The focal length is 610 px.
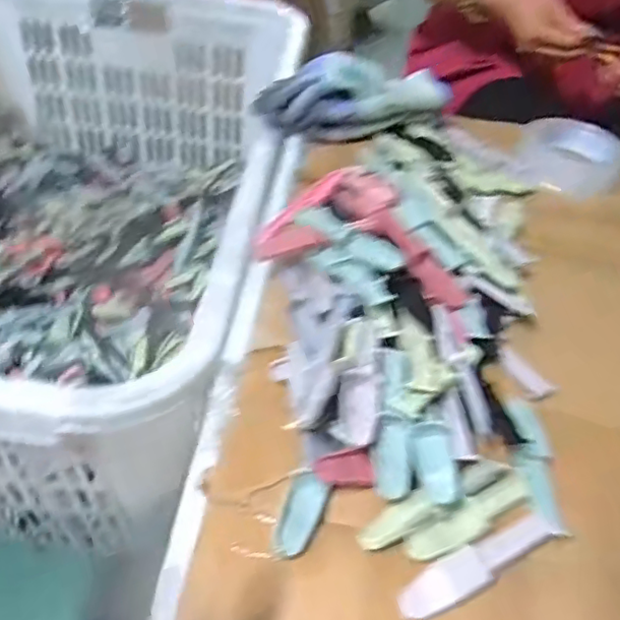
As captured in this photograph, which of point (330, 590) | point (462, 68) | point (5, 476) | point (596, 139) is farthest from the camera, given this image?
point (462, 68)

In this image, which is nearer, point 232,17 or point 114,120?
point 232,17

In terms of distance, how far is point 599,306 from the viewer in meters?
0.544

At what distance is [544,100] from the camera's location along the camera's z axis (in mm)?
976

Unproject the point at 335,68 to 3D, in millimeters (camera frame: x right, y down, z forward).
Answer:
(30, -275, 693)

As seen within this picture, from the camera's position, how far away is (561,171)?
2.227 feet

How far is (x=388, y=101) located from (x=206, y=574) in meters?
0.530

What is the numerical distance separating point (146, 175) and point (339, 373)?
33.73 inches

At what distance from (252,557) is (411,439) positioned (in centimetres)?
11.8

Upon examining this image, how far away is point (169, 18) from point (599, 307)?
85.3 cm

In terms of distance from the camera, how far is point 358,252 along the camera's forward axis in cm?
48.0

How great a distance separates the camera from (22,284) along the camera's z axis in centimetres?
93.0

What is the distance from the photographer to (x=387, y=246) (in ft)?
1.572

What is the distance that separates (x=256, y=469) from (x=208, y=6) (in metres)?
0.876

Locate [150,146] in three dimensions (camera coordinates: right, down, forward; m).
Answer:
(-0.308, -0.317, 1.191)

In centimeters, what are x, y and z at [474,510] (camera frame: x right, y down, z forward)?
(10.1, 12.3, 37.3)

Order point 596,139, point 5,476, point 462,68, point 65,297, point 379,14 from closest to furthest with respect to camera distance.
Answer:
point 5,476, point 596,139, point 65,297, point 462,68, point 379,14

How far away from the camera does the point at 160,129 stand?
117.2 centimetres

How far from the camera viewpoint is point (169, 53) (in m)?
1.075

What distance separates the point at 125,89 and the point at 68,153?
170 millimetres

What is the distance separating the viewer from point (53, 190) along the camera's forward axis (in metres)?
1.133

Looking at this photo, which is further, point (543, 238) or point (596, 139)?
point (596, 139)
